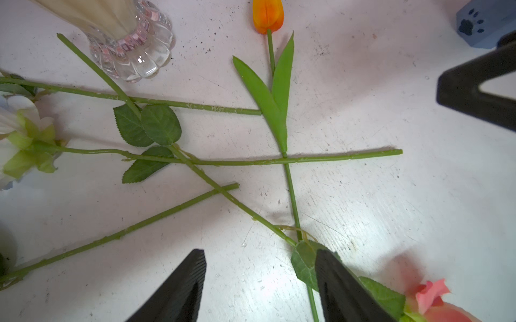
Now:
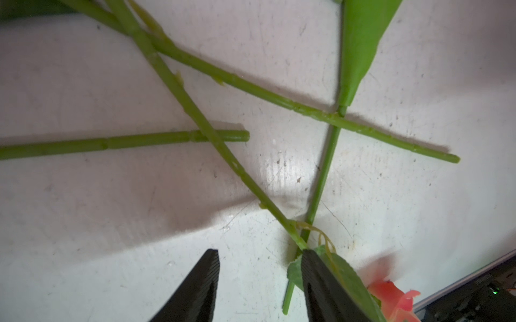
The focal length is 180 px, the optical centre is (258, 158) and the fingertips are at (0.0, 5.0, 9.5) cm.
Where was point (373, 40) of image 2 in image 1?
[282, 120]
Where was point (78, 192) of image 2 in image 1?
[171, 235]
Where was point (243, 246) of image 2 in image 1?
[259, 257]
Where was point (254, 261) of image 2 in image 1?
[271, 269]
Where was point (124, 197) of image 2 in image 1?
[189, 233]
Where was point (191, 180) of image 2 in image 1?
[217, 217]
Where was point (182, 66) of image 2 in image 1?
[203, 166]
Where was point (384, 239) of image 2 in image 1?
[385, 235]
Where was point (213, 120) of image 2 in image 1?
[220, 183]
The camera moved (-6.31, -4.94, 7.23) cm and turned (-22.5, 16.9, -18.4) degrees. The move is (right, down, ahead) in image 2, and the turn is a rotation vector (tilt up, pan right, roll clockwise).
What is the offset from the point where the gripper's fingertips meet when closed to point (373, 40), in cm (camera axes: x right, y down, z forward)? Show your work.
In image 1: (282, 120)
Lens distortion: small
Corrected for the turn = (282, 120) rotated by (22.5, -16.9, 18.4) degrees = (254, 39)
Shift in x = 254 - 373 = -119 px
Pixels from centre = 254 - 258 = -4 px
Depth = (focal length * move right - pixels from centre * move ahead) / shift = (180 * (-6.31) - (-4) * 7.23) / (-119) = (-1135.8 - (-28.92)) / (-119) = -1106.88 / (-119) = 9.3 cm
Right of the camera ~ 6.0 cm
Down from the camera ~ -5.7 cm
Offset = (right, down, depth) - fingertips = (6.0, -5.7, 9.3) - (0.0, 5.0, 9.5) = (6.0, -10.7, -0.2) cm
Between the fingers? no
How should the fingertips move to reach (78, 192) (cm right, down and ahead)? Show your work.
In image 1: (171, 235)
Lens distortion: small, but non-square pixels can throw off triangulation
Estimated depth ~ 8.4 cm
Right of the camera = (x - centre x) * depth / focal length = (78 - 258) * 8.4 / 180 = -8.4 cm
Down from the camera = (y - centre y) * depth / focal length = (192 - 158) * 8.4 / 180 = 1.6 cm
Offset = (right, down, depth) - fingertips = (-8.4, 1.6, 8.4) - (0.0, 5.0, 9.5) = (-8.4, -3.4, -1.1) cm
Between the fingers? no
